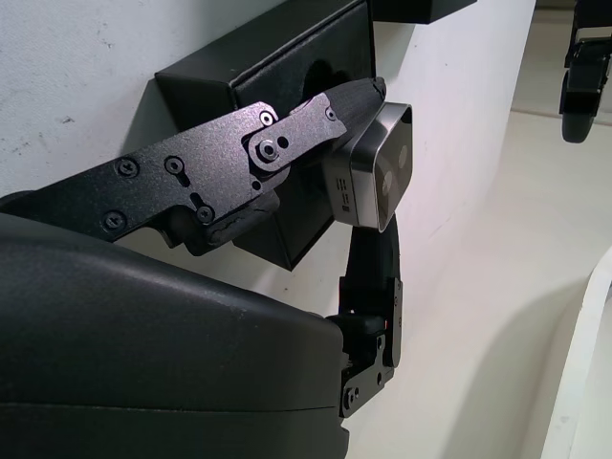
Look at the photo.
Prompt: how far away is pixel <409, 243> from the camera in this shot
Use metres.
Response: Approx. 0.470 metres.

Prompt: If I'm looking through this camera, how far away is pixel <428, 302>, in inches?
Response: Approx. 28.0 inches.

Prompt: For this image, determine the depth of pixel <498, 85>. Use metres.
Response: Approx. 0.572 metres.

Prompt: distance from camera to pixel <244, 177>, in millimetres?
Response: Approx. 91 millimetres.

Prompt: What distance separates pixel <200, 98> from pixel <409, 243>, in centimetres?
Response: Approx. 38.7 centimetres.

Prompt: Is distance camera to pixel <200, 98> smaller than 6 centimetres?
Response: No.

